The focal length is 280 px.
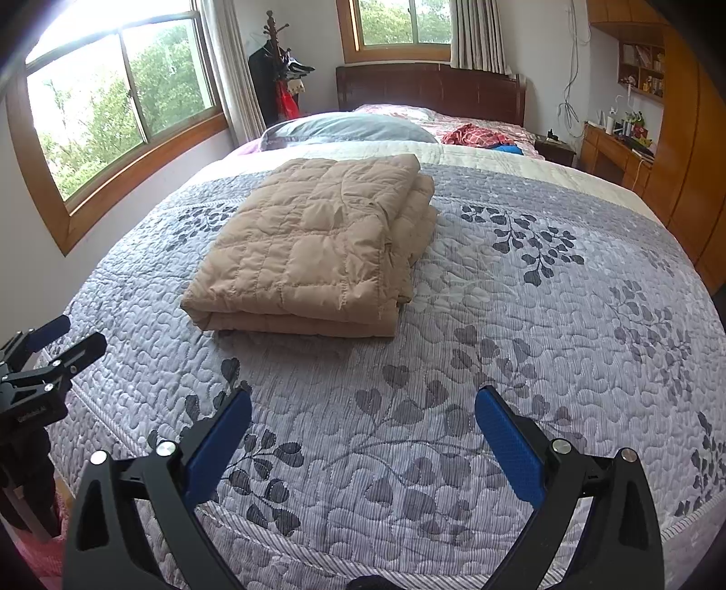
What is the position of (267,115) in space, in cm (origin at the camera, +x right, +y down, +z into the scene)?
(-78.7, -158.1, 174.6)

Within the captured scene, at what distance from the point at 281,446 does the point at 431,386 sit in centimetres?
13.7

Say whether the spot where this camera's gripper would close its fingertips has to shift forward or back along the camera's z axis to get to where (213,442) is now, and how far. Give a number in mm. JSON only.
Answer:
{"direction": "back", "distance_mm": 53}

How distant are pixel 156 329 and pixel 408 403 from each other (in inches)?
13.31

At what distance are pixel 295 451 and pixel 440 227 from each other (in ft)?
1.089

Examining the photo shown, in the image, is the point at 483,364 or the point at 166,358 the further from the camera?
the point at 166,358

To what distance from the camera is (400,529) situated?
0.520 ft

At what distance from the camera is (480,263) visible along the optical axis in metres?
0.319

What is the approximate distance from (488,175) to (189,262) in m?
0.585

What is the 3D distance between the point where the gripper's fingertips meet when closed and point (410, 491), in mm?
114

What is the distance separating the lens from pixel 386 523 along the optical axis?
6.39 inches

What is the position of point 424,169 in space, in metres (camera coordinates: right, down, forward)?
(0.123, -0.288, 0.507)

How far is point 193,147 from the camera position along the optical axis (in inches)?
51.34

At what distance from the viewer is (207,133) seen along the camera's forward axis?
1.371 meters

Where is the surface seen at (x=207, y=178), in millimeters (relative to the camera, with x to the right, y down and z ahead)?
(-481, -406, 683)

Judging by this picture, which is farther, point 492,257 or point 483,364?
point 492,257

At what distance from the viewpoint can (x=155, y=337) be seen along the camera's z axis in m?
0.296

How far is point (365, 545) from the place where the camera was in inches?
5.99

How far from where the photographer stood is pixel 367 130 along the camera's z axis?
2.904 ft

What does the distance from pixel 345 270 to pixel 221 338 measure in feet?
0.551

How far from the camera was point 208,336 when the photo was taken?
28.8 cm

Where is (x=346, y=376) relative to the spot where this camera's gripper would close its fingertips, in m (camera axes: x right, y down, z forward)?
(-0.016, 0.021, 0.112)

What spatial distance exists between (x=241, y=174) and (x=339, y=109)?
7.434 ft

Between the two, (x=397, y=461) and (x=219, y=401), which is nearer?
(x=397, y=461)

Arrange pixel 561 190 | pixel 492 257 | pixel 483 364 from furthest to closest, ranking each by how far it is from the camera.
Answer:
pixel 561 190
pixel 492 257
pixel 483 364

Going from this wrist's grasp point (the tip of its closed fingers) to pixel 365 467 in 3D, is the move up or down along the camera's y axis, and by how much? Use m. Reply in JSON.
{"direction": "down", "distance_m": 0.084}

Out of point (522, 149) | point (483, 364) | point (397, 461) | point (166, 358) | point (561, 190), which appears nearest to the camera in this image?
point (397, 461)
